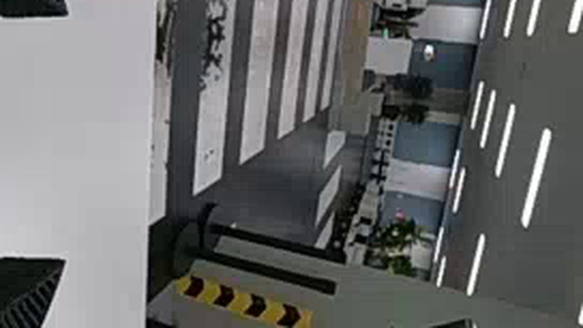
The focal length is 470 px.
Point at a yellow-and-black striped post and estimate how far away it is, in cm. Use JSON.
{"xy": [251, 305], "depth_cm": 253.3}
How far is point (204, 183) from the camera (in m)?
2.873
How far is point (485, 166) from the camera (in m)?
9.103
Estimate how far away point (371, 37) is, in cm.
836.8
